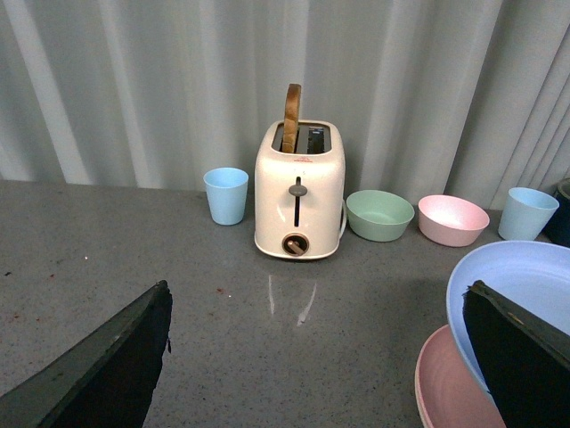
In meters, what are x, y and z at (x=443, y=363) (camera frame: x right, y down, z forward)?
(0.176, 0.159, 0.391)

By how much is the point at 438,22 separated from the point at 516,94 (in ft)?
0.577

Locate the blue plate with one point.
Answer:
(525, 285)

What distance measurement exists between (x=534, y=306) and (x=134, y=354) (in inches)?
15.18

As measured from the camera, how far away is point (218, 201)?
61.2 centimetres

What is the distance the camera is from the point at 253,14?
59.0 centimetres

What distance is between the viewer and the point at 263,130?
2.303ft

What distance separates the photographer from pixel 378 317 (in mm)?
467

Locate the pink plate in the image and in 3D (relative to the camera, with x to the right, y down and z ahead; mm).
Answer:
[450,384], at (177, 176, 376)

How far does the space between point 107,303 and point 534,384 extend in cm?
49.8

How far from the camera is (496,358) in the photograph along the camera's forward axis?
86 millimetres

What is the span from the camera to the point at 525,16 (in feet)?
1.755

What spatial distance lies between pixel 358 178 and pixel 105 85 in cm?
51.5

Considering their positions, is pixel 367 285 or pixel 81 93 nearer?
pixel 367 285

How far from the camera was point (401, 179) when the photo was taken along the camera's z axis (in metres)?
0.724

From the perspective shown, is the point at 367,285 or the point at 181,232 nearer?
the point at 367,285

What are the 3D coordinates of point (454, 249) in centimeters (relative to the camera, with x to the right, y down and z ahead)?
(28.8, 5.0, 60.0)

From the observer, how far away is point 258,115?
2.269 ft

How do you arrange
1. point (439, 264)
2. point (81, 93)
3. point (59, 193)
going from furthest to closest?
point (59, 193) > point (81, 93) > point (439, 264)
